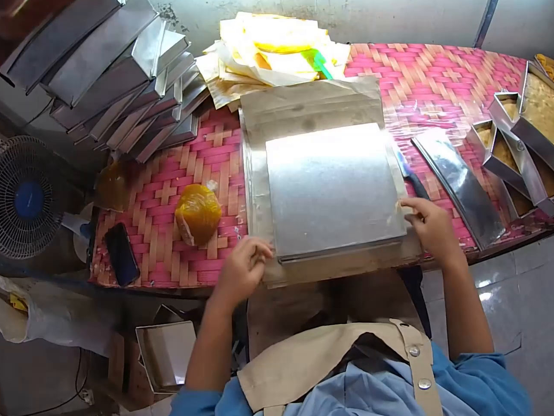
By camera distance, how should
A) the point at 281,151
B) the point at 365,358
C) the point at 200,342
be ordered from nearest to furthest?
the point at 365,358
the point at 200,342
the point at 281,151

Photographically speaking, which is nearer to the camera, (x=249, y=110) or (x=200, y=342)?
(x=200, y=342)

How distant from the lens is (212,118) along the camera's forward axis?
624 millimetres

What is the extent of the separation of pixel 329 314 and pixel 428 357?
0.312 meters

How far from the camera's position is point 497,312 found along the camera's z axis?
2.849 feet

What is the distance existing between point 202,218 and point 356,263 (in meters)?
0.293

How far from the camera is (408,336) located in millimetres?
272

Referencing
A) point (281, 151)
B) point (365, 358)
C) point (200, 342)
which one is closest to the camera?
point (365, 358)

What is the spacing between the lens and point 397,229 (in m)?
0.403

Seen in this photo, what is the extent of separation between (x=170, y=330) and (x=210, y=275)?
43.2cm

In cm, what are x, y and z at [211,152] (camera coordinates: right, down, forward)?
(-15.4, -13.0, 59.5)

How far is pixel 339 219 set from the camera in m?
0.433

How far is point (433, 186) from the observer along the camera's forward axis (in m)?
0.463

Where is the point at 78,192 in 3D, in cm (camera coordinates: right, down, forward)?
(-106.0, -7.9, 111.0)

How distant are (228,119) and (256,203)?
239 millimetres

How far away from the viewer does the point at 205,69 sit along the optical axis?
557 mm

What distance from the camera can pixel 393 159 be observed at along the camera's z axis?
49.8 centimetres

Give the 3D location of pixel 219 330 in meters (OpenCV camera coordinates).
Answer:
(-0.091, 0.189, 0.370)

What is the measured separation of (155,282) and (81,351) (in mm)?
1151

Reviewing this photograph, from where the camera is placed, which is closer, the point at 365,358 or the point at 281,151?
the point at 365,358

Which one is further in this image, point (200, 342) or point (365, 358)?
point (200, 342)

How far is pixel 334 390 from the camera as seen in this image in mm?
217

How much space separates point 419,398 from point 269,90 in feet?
1.894
